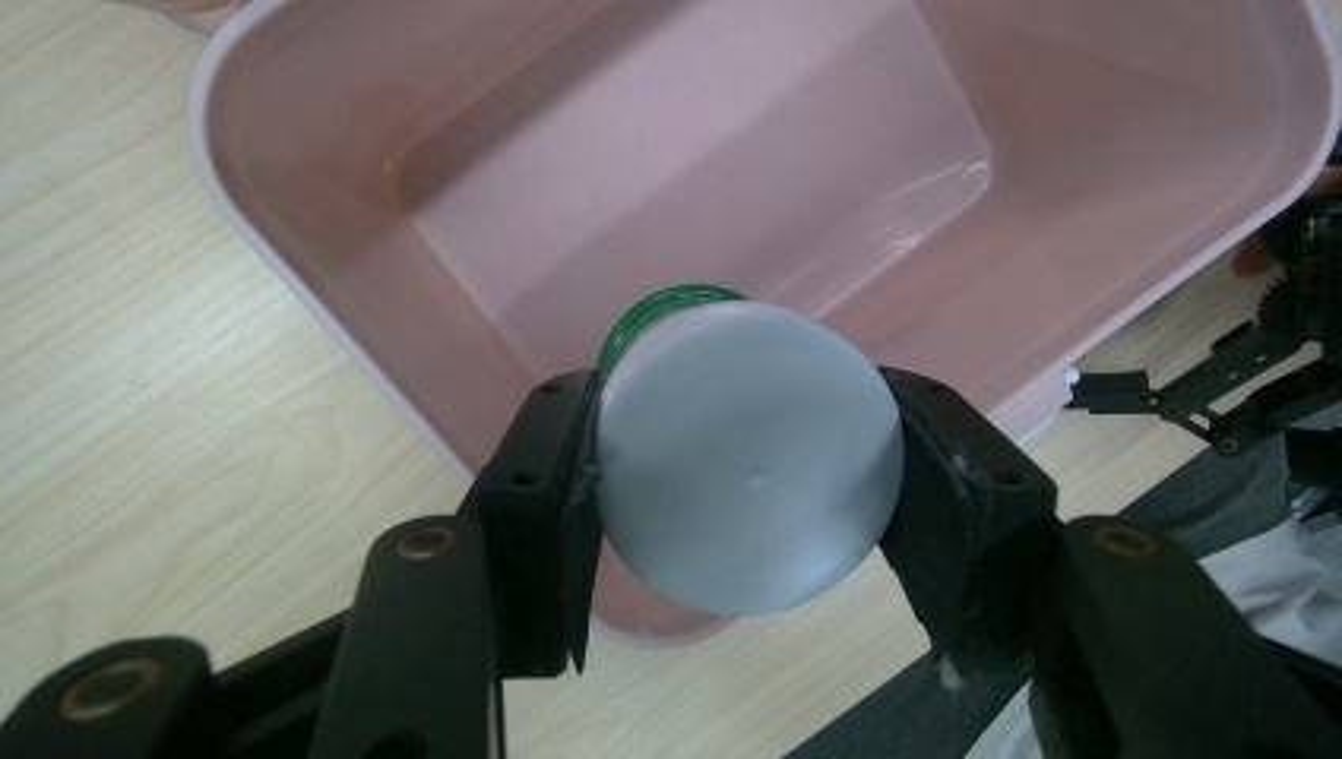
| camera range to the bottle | 8.9 centimetres |
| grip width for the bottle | 4.0 centimetres |
